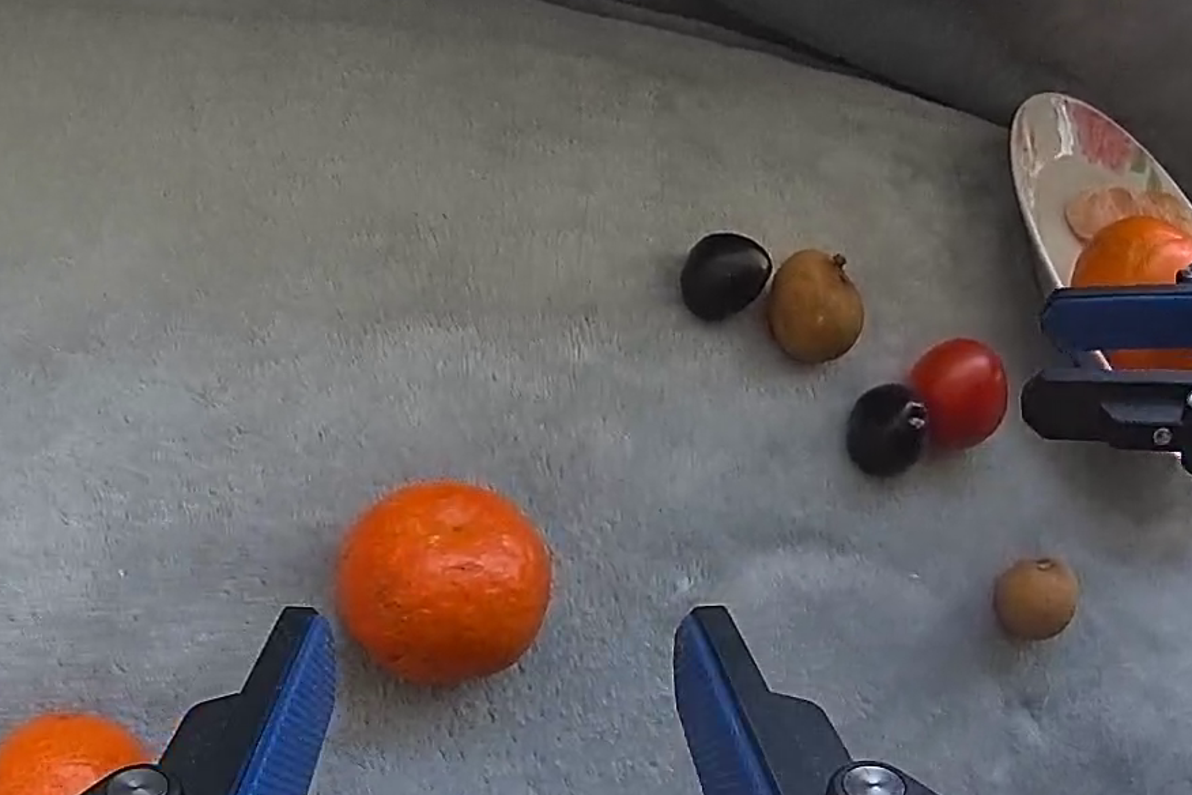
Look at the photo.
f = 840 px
Question: If the camera image were flipped horizontally, on which side of the orange at column 441, row 572 would the tomato at column 964, row 387 appear, right or left?
A. right
B. left
Answer: B.

Question: If a sheet were pulled sideways across the picture so it covered the orange at column 441, row 572 before the tomato at column 964, row 387, which side would it come from, right or left?
A. right
B. left
Answer: B.

Question: If a scanner read this picture from top to bottom, which of the small brown fruit at column 811, row 313 or the orange at column 441, row 572 would get scanned first?
A. the small brown fruit
B. the orange
Answer: A.

